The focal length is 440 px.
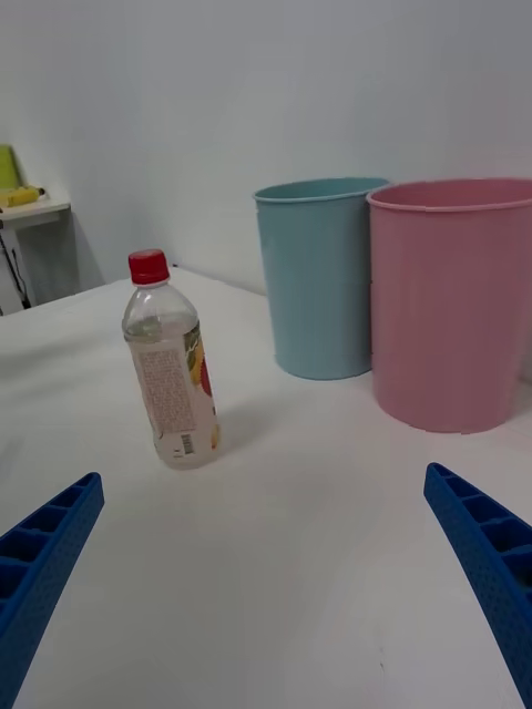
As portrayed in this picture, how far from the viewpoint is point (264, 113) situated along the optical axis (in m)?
0.684

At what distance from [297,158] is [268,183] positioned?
0.272 ft

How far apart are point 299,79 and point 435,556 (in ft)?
2.029

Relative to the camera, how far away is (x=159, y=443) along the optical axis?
0.423 meters

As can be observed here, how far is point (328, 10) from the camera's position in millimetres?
537

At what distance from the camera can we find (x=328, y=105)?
58.8 cm

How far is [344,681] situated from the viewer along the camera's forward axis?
25.3 cm

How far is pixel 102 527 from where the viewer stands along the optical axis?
374 millimetres

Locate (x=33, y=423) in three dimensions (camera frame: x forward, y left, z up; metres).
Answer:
(0.529, 0.278, -0.081)

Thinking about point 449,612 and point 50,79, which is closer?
point 449,612

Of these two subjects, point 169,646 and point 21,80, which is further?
point 21,80

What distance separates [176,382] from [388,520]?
21.2 cm

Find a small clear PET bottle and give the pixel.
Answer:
(169, 365)

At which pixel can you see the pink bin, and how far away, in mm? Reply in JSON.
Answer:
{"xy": [454, 301], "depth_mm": 372}

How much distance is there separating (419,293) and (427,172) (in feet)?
0.712

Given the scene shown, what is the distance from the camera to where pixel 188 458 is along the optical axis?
42.2 centimetres

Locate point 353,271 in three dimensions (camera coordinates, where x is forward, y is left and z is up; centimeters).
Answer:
(48.1, -10.1, 9.5)

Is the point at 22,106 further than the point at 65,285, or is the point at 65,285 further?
the point at 65,285

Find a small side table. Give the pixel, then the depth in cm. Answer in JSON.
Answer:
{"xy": [27, 212], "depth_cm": 152.1}

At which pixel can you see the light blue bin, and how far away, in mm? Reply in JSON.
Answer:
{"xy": [317, 278], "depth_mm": 483}

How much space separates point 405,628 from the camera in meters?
0.276
